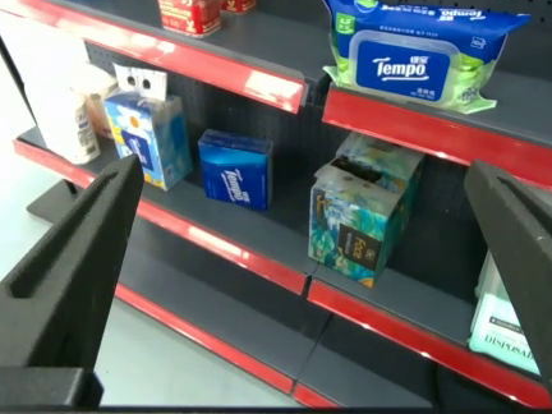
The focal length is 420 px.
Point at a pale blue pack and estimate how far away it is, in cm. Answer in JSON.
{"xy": [146, 122], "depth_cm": 85.6}
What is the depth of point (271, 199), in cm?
93.2
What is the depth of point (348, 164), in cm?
69.9
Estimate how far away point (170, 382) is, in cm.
119.6
